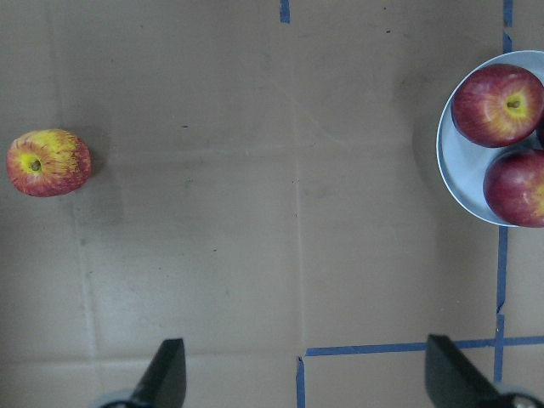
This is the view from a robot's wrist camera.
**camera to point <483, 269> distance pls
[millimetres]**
449 millimetres

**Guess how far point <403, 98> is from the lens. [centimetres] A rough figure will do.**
43 centimetres

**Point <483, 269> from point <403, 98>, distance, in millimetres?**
215 millimetres

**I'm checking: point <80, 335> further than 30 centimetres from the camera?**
yes

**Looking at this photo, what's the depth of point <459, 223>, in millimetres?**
443 millimetres

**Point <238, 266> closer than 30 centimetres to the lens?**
no

